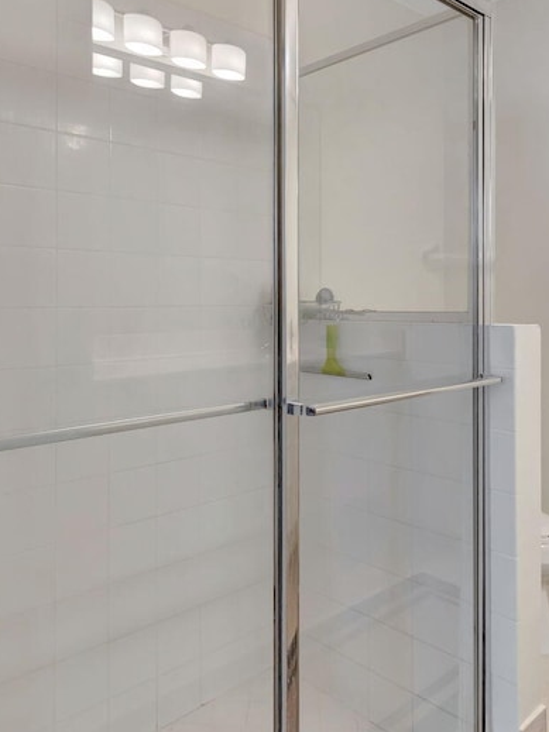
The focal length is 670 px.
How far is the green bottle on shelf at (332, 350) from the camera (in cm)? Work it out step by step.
Endpoints: (333, 323), (333, 376)
True size ≈ 10.3 cm
Size in pixels = 376 - 323 = 53 px
Depth = focal length * true size / size in pixels = 670 * 10.3 / 53 = 130.2 cm
